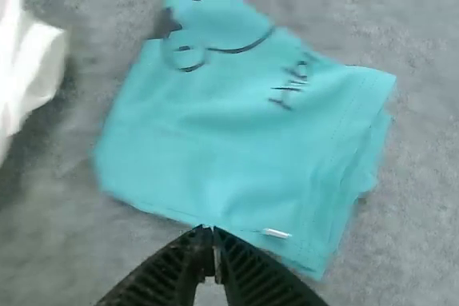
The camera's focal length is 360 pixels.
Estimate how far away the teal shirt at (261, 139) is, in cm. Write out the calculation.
Actual span ~ 17.1 cm
Endpoints: (128, 73), (367, 193)
Span in the image = sqrt((367 - 128)**2 + (193 - 73)**2) = 267 px
Depth = focal length * actual span / span in the image = 360 * 17.1 / 267 = 23.1 cm
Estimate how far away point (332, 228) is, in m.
0.23
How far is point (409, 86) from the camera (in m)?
0.30
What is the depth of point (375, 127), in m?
0.24
